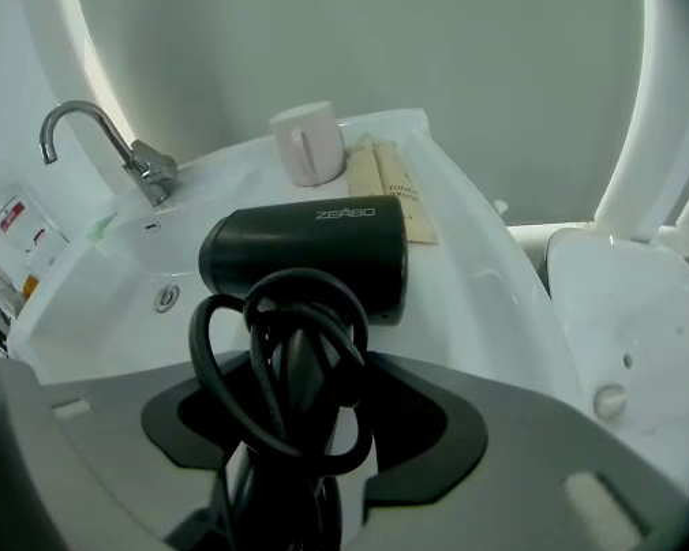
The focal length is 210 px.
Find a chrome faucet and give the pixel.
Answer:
(109, 137)

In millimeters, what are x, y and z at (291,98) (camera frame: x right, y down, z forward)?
(-99, -360, 323)

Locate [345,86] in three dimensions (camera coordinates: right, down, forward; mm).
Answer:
(15, -365, 308)

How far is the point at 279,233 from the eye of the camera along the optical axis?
109 millimetres

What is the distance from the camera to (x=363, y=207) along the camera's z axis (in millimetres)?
113

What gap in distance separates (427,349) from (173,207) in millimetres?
429

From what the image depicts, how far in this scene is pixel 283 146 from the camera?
218 millimetres

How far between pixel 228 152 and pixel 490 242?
39.4 centimetres

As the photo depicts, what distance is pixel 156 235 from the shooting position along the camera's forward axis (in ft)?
0.97

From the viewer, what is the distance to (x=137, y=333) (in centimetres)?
29.9

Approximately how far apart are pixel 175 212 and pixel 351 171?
12.36 inches

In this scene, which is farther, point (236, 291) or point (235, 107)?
point (235, 107)

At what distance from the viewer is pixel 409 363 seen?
9.4 centimetres

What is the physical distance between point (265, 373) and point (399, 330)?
0.09m

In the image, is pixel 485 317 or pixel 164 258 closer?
pixel 485 317

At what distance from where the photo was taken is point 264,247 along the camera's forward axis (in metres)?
0.11

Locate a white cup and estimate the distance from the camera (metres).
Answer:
(307, 143), 0.208 metres

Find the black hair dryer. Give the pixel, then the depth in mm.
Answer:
(307, 259), 109 mm

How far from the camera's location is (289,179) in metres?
0.26

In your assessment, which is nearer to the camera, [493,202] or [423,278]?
[423,278]
